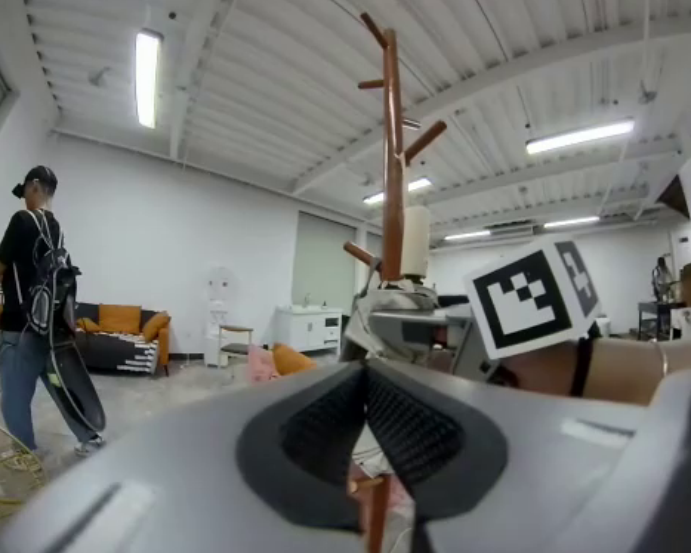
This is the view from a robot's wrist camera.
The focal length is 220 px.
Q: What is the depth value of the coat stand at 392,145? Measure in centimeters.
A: Around 31.7 centimeters
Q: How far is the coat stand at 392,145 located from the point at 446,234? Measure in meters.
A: Around 4.868 meters
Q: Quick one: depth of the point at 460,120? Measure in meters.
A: Around 1.804 meters
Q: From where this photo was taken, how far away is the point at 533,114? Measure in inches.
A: Around 57.5 inches
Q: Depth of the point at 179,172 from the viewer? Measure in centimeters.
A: Around 252.9 centimeters
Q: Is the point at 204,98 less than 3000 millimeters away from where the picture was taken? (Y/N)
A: Y
